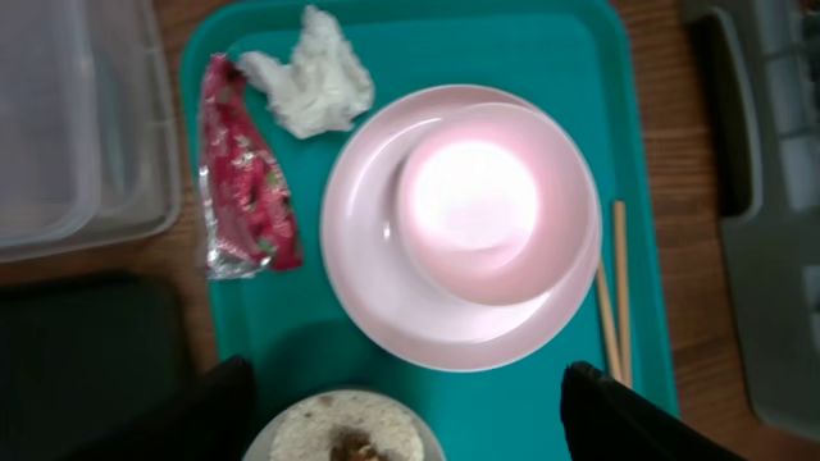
I need to move sideways to line up with the red wrapper, and the move is 10.0 centimeters left.
I need to move sideways to line up with the wooden chopstick at [619, 209], and the move is 15.3 centimeters right.
I need to move sideways to line up with the bowl at [496, 205], and the move is 5.9 centimeters right.
As far as I can tell, the wooden chopstick at [619, 209] is 30.3 centimeters from the camera.
The along-axis distance from the fingertips to the bowl at [496, 205] works out to 19.6 centimeters.
